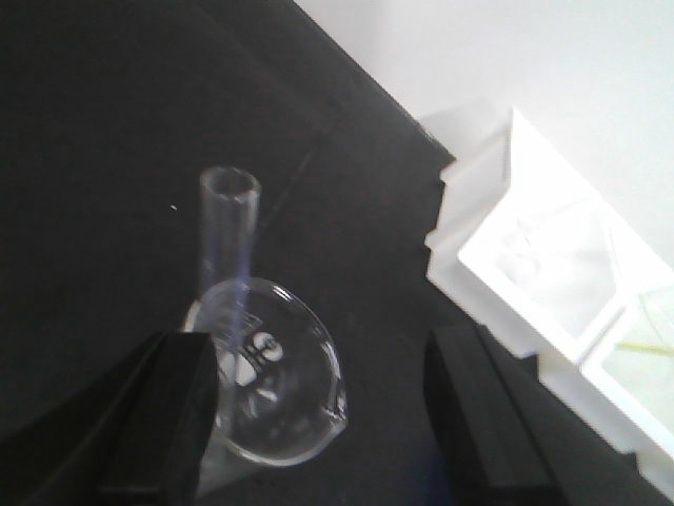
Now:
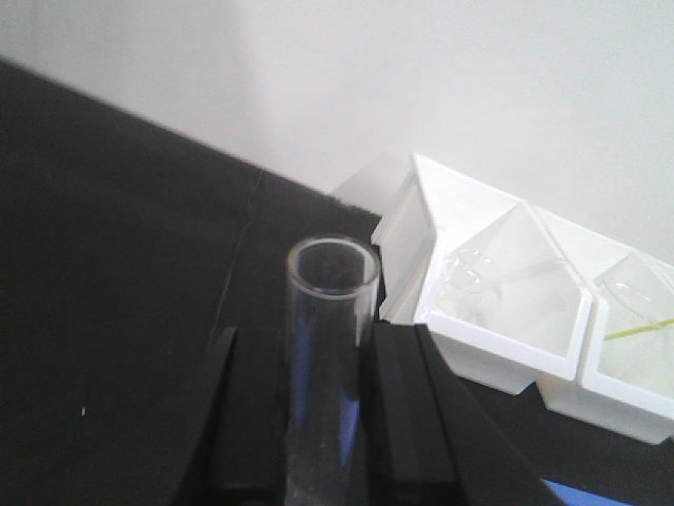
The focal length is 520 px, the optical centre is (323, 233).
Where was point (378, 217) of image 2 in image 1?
[453, 158]
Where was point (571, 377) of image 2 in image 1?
[574, 360]
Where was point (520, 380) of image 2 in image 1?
[526, 345]
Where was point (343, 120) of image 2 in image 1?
[461, 52]
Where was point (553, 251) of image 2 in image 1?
[608, 247]
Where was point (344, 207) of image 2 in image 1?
[427, 136]
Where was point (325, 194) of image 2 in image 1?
[413, 118]
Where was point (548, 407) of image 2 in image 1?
[539, 379]
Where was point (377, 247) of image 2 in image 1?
[443, 183]
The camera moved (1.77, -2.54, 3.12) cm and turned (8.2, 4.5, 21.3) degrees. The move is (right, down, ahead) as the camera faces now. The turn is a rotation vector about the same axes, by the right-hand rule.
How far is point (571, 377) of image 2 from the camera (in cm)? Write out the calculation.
Same point in image 1: (574, 360)
Lens distortion: small
With the camera's turn undone = (574, 360) rotated by (-8.2, -4.5, -21.3) degrees = (575, 340)
Shift in y = 340 - 377 = -37 px
Pixels from centre = 340 - 233 = 107 px
Depth = (focal length × move down - pixels from centre × move ahead) / shift = (520 × (-2.54) - 107 × 3.12) / (-37) = (-1320.8 - 333.84) / (-37) = -1654.64 / (-37) = 44.7 cm
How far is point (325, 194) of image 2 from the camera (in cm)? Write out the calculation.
Same point in image 1: (413, 118)
Lens distortion: small
With the camera's turn undone = (413, 118) rotated by (-8.2, -4.5, -21.3) degrees = (338, 177)
Shift in y = 177 - 194 = -17 px
Pixels from centre = 177 - 233 = -56 px
Depth = (focal length × move down - pixels from centre × move ahead) / shift = (520 × (-2.54) - (-56) × 3.12) / (-17) = (-1320.8 - (-174.72)) / (-17) = -1146.08 / (-17) = 67.4 cm
